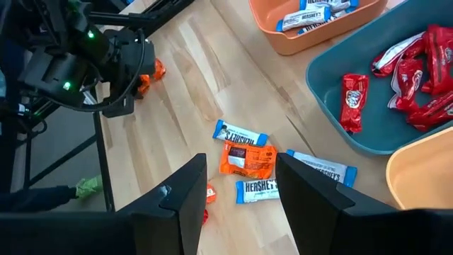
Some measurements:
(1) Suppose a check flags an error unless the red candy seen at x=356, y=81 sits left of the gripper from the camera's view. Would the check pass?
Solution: No
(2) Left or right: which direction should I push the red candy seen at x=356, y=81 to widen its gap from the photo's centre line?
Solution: Right
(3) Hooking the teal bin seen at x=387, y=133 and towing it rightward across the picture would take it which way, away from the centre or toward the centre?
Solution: Away from the centre
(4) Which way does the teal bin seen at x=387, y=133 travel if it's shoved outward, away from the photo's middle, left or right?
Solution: Right
